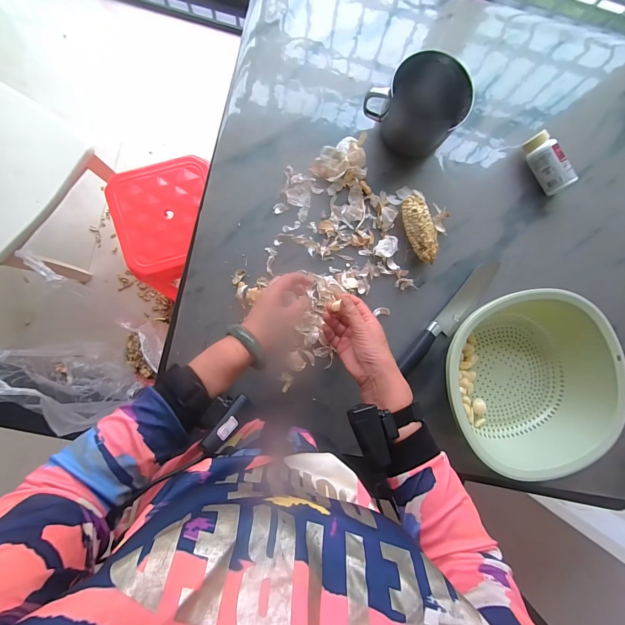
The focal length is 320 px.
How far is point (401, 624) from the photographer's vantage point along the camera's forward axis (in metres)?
0.178

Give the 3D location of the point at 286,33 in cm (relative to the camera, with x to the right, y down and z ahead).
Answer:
(-4.6, -50.0, 56.8)

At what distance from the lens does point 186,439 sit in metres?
0.351

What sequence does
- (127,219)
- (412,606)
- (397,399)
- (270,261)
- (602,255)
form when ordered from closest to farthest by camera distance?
(412,606), (397,399), (270,261), (602,255), (127,219)

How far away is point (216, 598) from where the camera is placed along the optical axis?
0.164m

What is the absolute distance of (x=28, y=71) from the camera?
4.070ft

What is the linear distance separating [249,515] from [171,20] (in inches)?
85.17

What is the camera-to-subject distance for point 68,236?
46.36 inches

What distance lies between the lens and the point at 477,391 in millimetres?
584

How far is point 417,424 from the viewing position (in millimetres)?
389

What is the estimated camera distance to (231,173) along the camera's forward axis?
557mm

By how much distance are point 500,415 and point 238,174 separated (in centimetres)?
64.3

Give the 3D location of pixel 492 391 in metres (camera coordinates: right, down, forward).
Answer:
(0.333, 0.146, 0.585)

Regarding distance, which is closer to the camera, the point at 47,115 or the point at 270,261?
the point at 270,261

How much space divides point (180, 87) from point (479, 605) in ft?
6.015

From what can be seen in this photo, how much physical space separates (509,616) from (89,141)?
1.700 metres

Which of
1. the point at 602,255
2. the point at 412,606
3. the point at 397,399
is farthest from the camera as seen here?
the point at 602,255

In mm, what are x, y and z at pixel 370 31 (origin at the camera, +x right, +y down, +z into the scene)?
(109, -527, 596)

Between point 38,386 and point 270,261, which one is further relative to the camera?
point 38,386

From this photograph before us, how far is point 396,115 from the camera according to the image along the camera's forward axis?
0.565 m

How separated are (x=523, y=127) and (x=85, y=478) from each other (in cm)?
88.0

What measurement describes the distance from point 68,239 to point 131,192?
1.761 feet

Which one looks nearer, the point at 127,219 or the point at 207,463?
the point at 207,463
